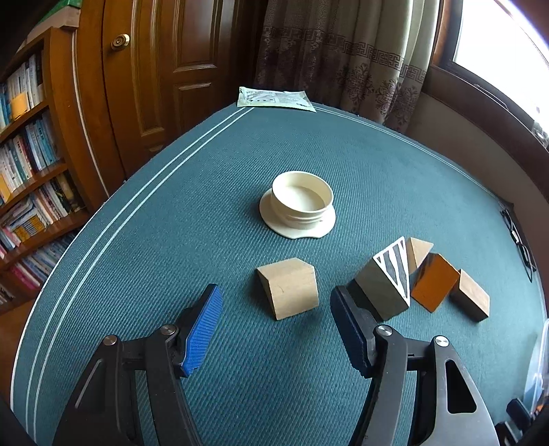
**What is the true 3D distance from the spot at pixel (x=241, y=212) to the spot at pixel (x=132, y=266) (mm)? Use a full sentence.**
The spot at pixel (x=241, y=212) and the spot at pixel (x=132, y=266) sit about 96 millimeters from each other.

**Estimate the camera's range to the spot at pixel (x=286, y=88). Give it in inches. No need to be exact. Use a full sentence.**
The spot at pixel (x=286, y=88) sits 25 inches from the camera.

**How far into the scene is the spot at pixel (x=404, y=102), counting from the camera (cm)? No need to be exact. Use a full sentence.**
Relative to the camera, the spot at pixel (x=404, y=102) sits at a depth of 47 centimeters.

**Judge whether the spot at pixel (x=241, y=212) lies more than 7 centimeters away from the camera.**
yes

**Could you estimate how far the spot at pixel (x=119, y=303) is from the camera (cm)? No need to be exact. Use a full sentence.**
The spot at pixel (x=119, y=303) sits 11 centimeters from the camera.

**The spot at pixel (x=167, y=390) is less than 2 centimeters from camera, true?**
no

